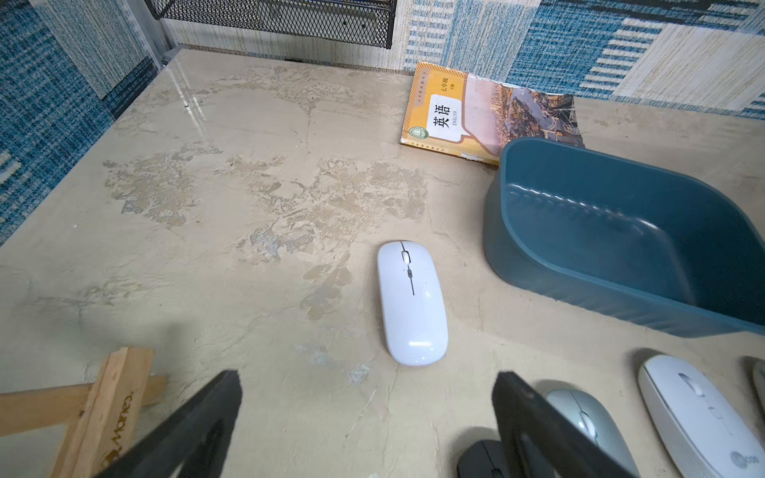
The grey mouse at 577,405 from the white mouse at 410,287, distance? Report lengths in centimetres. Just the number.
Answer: 14.9
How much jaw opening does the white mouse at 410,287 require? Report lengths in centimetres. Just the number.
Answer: 5.4
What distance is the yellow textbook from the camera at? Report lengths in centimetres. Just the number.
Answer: 40.1
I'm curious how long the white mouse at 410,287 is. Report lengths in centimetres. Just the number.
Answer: 10.6
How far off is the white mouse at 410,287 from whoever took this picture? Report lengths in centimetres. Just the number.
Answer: 23.6
